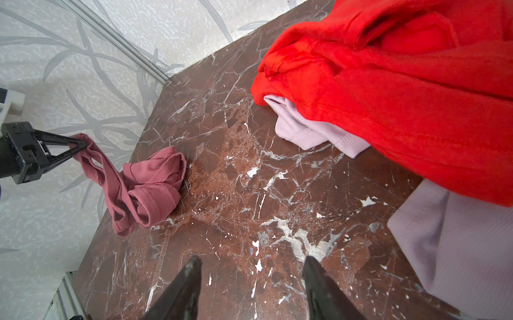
- tool-frame up/down offset to the red cloth at (399, 70): 3.3 inches up.
- range to the fabric at (451, 231): 5.3 inches.
- the red cloth at (399, 70) lateral position vs fingertips: 4.1 inches right.
- the red cloth at (399, 70) forward separation from the fingertips along the gripper's pointing direction: 2.9 inches.
